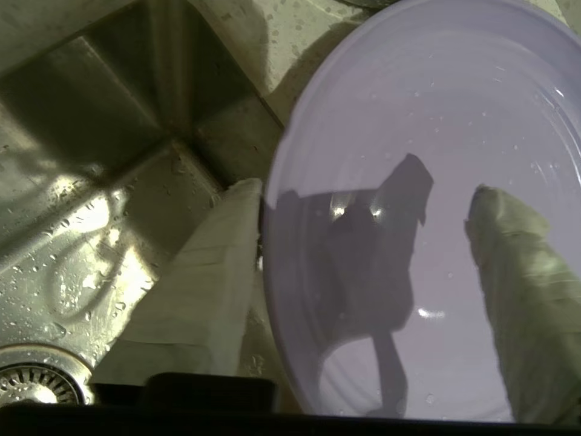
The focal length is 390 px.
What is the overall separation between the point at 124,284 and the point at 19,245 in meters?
0.086

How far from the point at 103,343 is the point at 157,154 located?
169mm

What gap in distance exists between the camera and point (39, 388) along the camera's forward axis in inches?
13.54

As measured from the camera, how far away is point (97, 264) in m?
0.347

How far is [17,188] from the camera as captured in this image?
32.4 cm

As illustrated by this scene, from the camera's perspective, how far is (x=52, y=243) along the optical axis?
342 mm

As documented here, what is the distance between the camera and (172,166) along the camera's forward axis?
13.85 inches

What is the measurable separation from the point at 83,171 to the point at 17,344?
151 mm

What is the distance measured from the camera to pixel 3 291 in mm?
335

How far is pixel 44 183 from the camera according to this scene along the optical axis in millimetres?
331

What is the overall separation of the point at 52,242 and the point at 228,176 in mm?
155

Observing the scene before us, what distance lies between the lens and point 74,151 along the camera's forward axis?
1.087ft

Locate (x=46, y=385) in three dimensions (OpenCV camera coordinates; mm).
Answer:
(-204, 141, 344)

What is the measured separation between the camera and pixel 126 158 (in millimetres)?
343

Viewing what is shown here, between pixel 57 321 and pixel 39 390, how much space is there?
0.061 m

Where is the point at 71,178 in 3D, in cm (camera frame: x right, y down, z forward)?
(-17.9, -3.3, 33.6)

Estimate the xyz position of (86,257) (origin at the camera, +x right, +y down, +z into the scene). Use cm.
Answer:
(-17.2, 3.4, 34.6)

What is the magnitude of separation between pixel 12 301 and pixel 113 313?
0.076 m
